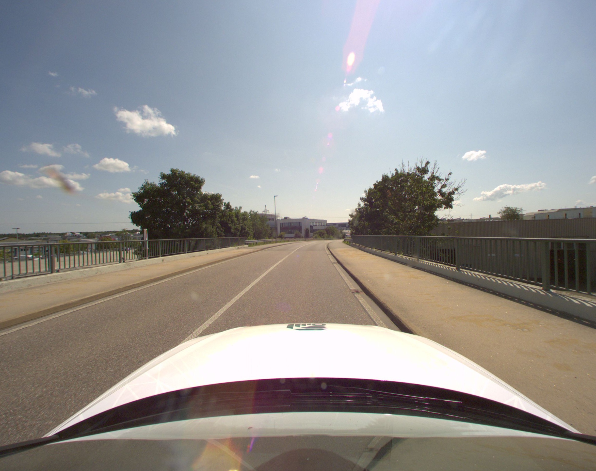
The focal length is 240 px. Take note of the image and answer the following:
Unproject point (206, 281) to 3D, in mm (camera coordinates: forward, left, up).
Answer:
(7762, 2953, -1468)

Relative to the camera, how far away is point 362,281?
6751mm

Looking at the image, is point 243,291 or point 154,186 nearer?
point 243,291

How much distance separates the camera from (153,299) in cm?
577

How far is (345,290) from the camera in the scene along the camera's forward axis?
6.50 metres

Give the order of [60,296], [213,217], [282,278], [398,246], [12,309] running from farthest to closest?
[213,217], [398,246], [282,278], [60,296], [12,309]

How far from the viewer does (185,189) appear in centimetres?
2495

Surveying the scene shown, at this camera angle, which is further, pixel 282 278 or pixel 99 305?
pixel 282 278

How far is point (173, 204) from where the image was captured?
23.4 m

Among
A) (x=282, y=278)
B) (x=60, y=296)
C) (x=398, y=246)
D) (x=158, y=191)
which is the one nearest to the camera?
(x=60, y=296)

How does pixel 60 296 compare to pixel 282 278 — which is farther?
pixel 282 278

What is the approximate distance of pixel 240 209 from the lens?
33.8m

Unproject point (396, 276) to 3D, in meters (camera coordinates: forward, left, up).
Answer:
(7.21, -2.98, -1.23)

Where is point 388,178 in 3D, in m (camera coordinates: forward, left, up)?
(26.07, -9.96, 6.15)

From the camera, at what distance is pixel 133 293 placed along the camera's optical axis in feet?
20.6

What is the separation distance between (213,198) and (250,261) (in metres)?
14.6

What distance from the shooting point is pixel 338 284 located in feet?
23.4

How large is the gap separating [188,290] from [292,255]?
36.7ft

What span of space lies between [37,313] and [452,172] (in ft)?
71.4

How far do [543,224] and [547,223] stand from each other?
1.32 feet

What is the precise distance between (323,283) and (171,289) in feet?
14.3

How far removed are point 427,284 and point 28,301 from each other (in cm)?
898

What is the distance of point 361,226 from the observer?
46.5 metres
